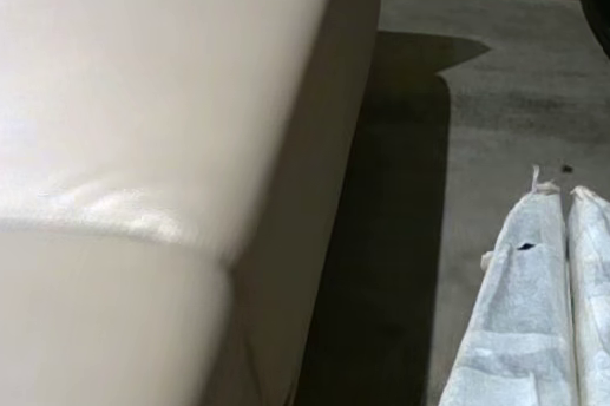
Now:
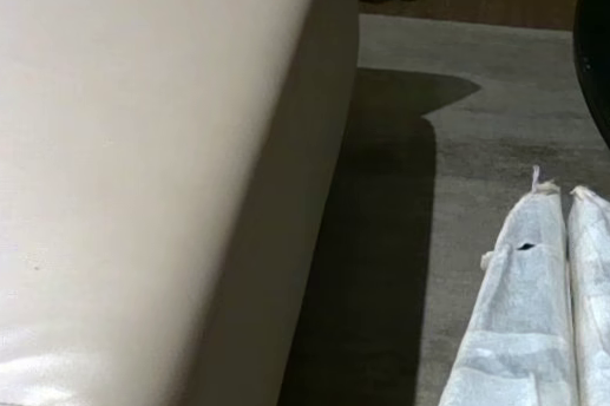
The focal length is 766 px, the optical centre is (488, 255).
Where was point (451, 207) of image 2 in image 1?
[464, 151]
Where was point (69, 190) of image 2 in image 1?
[157, 74]
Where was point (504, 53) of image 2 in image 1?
[512, 19]
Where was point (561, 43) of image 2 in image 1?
[564, 9]
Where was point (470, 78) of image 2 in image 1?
[480, 40]
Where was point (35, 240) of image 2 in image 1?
[134, 108]
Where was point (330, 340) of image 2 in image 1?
[356, 263]
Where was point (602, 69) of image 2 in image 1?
out of view
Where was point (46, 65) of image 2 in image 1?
out of view
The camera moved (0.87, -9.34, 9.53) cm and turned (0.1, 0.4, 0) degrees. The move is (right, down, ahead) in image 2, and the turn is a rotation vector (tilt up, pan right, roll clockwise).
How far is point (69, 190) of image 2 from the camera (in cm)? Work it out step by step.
Match in image 1: (157, 74)
Lens distortion: small
Corrected for the turn = (157, 74) rotated by (-0.1, -0.4, 0) degrees = (151, 75)
Shift in y = 75 − 190 = -115 px
Pixels from centre = 75 − 255 = -180 px
Depth = (focal length × move down − pixels from centre × move ahead) ÷ shift = (766 × (-9.34) − (-180) × 9.53) ÷ (-115) = (-7154.44 − (-1715.4)) ÷ (-115) = -5439.04 ÷ (-115) = 47.3 cm
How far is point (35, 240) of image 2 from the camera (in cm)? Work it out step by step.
Match in image 1: (134, 108)
Lens distortion: small
Corrected for the turn = (134, 108) rotated by (-0.1, -0.4, 0) degrees = (128, 109)
Shift in y = 109 − 240 = -131 px
Pixels from centre = 109 − 255 = -146 px
Depth = (focal length × move down − pixels from centre × move ahead) ÷ shift = (766 × (-9.34) − (-146) × 9.53) ÷ (-131) = (-7154.44 − (-1391.38)) ÷ (-131) = -5763.06 ÷ (-131) = 44.0 cm
